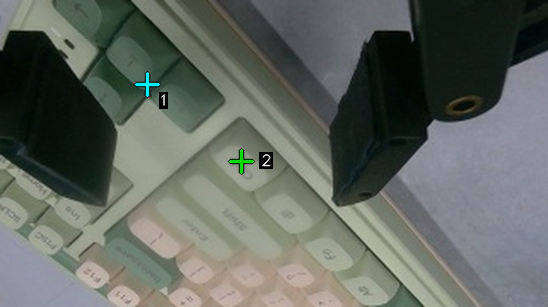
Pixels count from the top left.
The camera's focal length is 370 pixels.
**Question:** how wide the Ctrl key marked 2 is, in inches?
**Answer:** Around 0.9 in

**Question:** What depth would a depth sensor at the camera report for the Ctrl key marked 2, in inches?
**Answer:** Around 4.9 in

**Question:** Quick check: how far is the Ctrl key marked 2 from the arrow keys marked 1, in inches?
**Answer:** Around 1.5 in

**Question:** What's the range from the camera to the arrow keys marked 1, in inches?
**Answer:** Around 4.6 in

